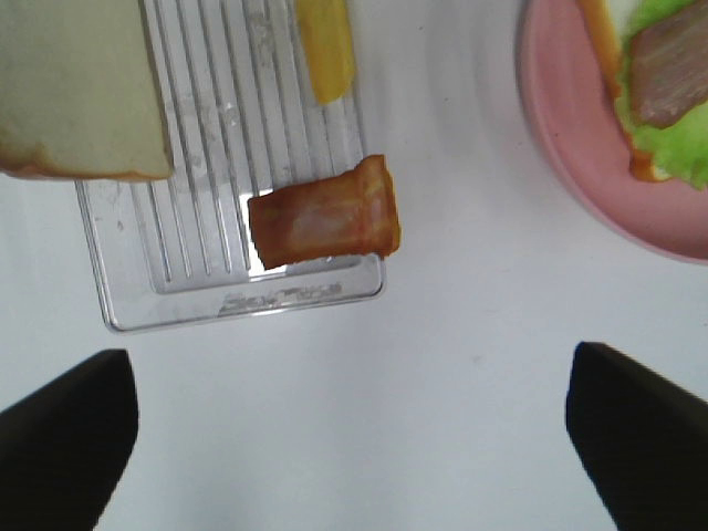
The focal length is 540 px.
If the robot picked up the bacon at column 343, row 215, it would carry it to the tray at column 175, row 260 by moving it to the left in the frame.
Direction to move the gripper sideways, away from the plate at column 662, row 216: left.
